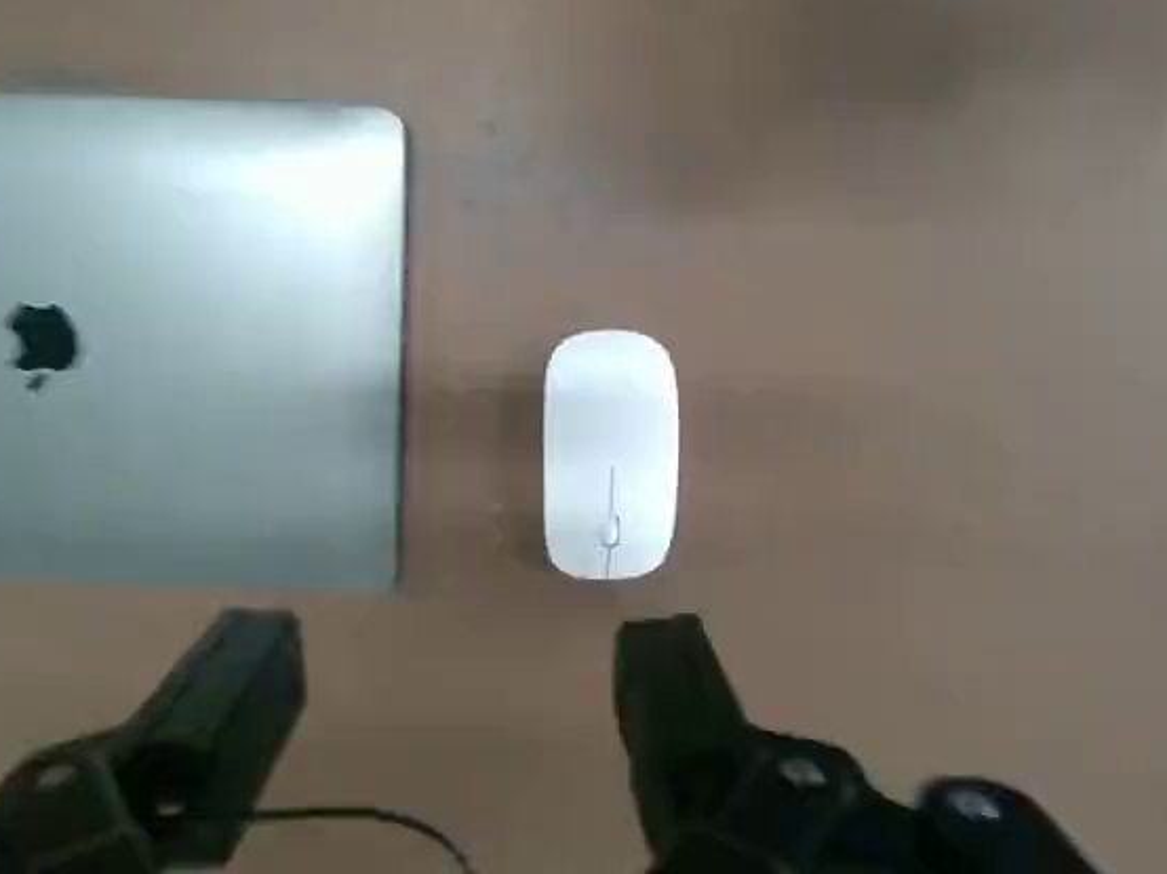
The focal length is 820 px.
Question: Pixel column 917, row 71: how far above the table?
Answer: 0.0 cm.

